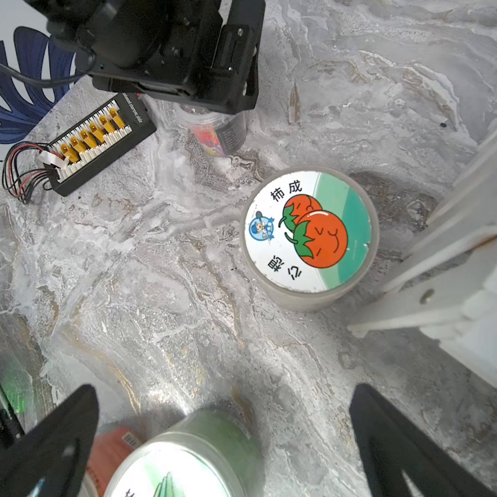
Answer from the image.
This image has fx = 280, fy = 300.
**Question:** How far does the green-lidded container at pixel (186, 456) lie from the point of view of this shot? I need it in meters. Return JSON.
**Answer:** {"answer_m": 0.148}

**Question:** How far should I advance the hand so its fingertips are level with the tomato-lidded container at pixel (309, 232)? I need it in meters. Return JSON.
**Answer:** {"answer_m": 0.096}

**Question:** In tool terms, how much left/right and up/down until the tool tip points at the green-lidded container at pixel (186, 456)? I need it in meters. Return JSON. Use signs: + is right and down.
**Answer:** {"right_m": -0.022, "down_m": 0.074}

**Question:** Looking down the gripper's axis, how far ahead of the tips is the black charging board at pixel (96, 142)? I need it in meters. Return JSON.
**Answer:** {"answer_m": 0.286}

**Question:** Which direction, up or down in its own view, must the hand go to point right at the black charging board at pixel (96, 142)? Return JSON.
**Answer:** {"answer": "up"}

